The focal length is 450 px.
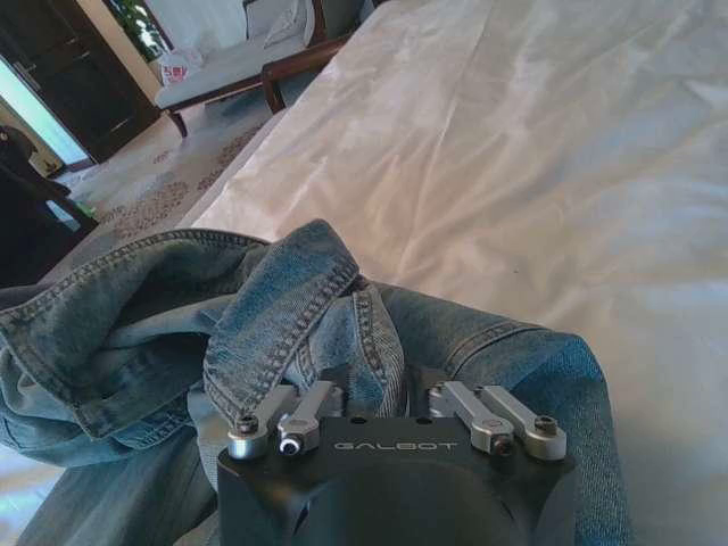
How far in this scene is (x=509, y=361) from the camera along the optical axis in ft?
0.821

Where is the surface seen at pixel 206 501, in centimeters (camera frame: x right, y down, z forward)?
(-11.7, 17.4, 34.0)

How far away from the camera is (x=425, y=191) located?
1.882 feet

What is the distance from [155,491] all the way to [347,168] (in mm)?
499

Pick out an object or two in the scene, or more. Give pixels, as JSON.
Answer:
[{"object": "denim", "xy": [286, 313]}]

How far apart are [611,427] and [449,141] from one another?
468mm

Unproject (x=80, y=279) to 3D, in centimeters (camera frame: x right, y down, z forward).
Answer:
(-19.4, 0.3, 30.7)

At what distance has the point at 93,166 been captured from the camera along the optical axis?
14.219 ft

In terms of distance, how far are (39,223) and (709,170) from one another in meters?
3.627

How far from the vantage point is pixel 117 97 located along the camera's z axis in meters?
4.418

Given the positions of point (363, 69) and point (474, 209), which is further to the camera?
point (363, 69)

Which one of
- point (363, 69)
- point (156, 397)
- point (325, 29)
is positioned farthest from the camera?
point (325, 29)

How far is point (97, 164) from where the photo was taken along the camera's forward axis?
4.279m

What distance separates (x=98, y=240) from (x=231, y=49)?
6.149ft

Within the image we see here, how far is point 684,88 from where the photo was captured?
512mm

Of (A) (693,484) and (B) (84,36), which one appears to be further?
(B) (84,36)

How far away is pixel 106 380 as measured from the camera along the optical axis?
12.31 inches

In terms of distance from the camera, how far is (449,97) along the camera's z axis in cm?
71.6
